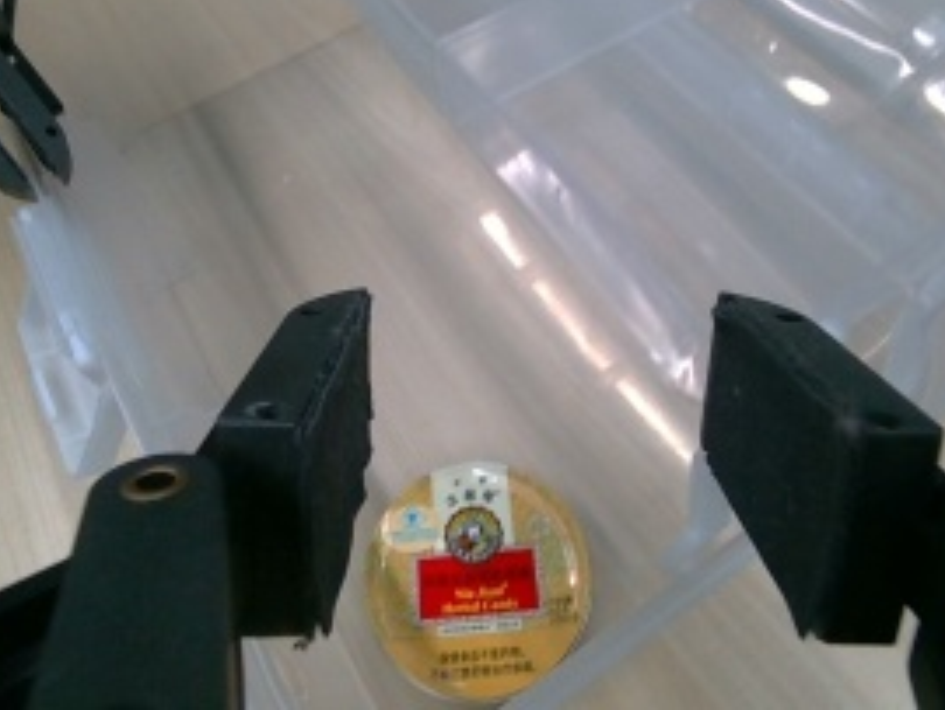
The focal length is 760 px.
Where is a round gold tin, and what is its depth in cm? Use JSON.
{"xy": [477, 557], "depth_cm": 23.2}
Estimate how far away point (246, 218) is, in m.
0.344
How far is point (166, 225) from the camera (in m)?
0.346
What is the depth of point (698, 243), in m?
0.316
